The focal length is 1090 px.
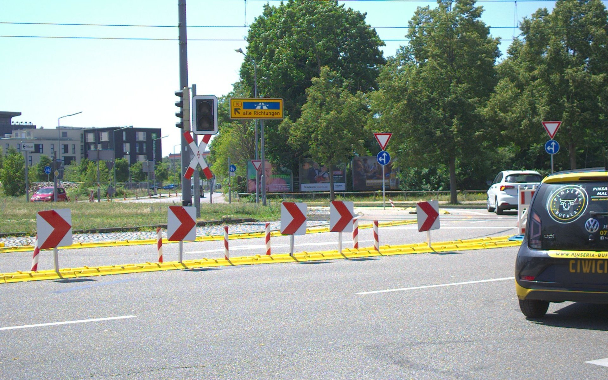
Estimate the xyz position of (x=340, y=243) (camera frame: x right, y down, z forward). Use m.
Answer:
(0.75, 1.10, 20.95)

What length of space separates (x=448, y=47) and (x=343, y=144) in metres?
9.98

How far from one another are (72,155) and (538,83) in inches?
1234

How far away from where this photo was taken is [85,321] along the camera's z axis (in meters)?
10.7

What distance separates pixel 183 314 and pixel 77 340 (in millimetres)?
1664

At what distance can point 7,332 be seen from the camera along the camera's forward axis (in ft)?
33.1

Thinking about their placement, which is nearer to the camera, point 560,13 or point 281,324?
point 281,324

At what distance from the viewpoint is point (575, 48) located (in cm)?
5635

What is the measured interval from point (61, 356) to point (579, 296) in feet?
14.4

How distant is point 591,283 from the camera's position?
9.40 meters

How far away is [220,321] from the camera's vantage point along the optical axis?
10703mm

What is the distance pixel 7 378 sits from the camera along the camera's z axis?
797 centimetres

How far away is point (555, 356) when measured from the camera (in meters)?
8.80

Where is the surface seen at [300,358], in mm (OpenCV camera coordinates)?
(-14, 1374, 8698)

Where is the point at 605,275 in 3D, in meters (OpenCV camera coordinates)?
(2.62, 0.77, 9.35)

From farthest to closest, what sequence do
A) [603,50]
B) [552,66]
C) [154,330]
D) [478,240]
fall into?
1. [552,66]
2. [603,50]
3. [478,240]
4. [154,330]

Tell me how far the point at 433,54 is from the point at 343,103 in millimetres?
9225

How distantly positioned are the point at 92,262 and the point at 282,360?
30.2 feet

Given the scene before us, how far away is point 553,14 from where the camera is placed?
59026 millimetres

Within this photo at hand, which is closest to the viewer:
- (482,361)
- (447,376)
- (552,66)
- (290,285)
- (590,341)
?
(447,376)

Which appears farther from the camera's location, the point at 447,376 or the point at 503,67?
the point at 503,67

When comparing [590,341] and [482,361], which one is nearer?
[482,361]

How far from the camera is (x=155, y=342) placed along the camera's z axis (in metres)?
9.47
